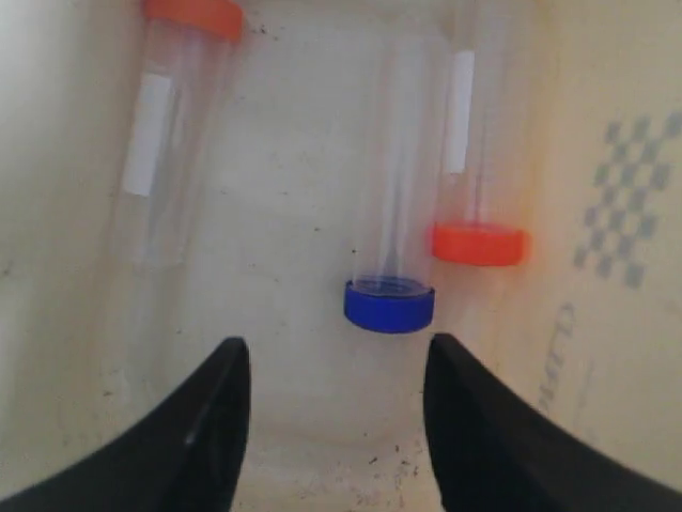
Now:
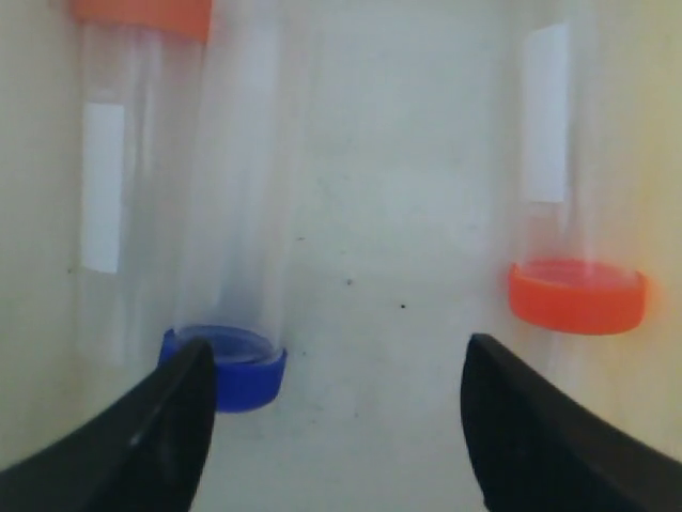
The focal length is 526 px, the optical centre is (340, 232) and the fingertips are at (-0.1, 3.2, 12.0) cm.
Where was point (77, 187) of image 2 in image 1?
[128, 133]
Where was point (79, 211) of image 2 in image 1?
[127, 149]
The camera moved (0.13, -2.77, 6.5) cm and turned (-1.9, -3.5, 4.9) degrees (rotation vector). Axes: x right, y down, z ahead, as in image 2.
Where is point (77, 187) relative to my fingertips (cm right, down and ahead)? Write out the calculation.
Same point in image 1: (128, 133)
Lens distortion: small
Corrected for the turn = (128, 133) rotated by (1.9, 3.5, -4.9) degrees = (155, 134)
Parallax in x = 155 − 77 = 78 px
Pixels from centre = 155 − 340 = -185 px
Depth = (focal length × move right − pixels from centre × move ahead) / parallax = (526 × 0.13 − (-185) × 6.5) / 78 = (68.38 − (-1202.5)) / 78 = 1270.88 / 78 = 16.3 cm
Right of the camera = (x − centre x) × depth / focal length = (77 − 340) × 16.3 / 526 = -8.2 cm
Down from the camera = (y − centre y) × depth / focal length = (187 − 232) × 16.3 / 526 = -1.4 cm
Offset = (right, down, depth) − fingertips = (-8.2, -1.4, 16.3) − (-0.1, 3.2, 12.0) = (-8.1, -4.6, 4.3) cm
If I closed now, would that point be between the fingertips? no
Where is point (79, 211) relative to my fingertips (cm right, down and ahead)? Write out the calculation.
Same point in image 1: (127, 149)
Lens distortion: small
Corrected for the turn = (127, 149) rotated by (1.9, 3.5, -4.9) degrees = (156, 150)
Parallax in x = 156 − 79 = 77 px
Pixels from centre = 156 − 340 = -184 px
Depth = (focal length × move right − pixels from centre × move ahead) / parallax = (526 × 0.13 − (-184) × 6.5) / 77 = (68.38 − (-1196)) / 77 = 1264.38 / 77 = 16.4 cm
Right of the camera = (x − centre x) × depth / focal length = (79 − 340) × 16.4 / 526 = -8.1 cm
Down from the camera = (y − centre y) × depth / focal length = (211 − 232) × 16.4 / 526 = -0.7 cm
Offset = (right, down, depth) − fingertips = (-8.1, -0.7, 16.4) − (-0.1, 3.2, 12.0) = (-8.0, -3.9, 4.4) cm
If I closed now, would that point be between the fingertips? no
